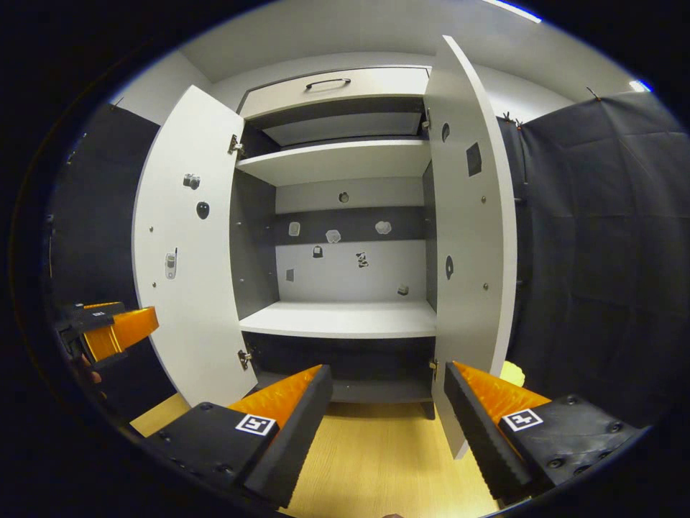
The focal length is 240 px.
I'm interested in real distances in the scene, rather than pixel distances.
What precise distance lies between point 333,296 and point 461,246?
526 mm

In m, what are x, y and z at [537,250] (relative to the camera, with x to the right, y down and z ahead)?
(0.772, -0.045, 0.690)

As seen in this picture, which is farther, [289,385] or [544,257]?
[544,257]

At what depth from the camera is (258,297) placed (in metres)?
0.63

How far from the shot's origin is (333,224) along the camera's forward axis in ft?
2.32

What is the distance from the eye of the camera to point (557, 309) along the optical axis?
0.61 m

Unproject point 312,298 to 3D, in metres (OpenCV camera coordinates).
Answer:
(-0.110, 0.144, 0.741)

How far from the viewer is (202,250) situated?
1.337 ft

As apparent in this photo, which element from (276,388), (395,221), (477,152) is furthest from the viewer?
(395,221)

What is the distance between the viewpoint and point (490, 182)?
16.2cm

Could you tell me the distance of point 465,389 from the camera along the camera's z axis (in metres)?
0.09

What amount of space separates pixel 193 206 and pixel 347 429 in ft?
2.23

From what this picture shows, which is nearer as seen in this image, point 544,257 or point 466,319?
point 466,319

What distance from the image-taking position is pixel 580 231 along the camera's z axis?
0.53 meters

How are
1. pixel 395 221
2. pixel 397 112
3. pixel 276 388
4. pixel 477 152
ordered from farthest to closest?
pixel 395 221, pixel 397 112, pixel 477 152, pixel 276 388

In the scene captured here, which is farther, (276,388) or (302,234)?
(302,234)

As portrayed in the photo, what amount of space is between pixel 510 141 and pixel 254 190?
1071 mm

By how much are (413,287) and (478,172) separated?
21.05 inches

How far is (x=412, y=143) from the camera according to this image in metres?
0.41

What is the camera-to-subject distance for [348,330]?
45.8 cm

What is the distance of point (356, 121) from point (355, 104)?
0.10 m

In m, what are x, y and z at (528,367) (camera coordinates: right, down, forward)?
(0.774, 0.545, 0.655)

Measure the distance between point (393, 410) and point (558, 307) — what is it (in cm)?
78.0
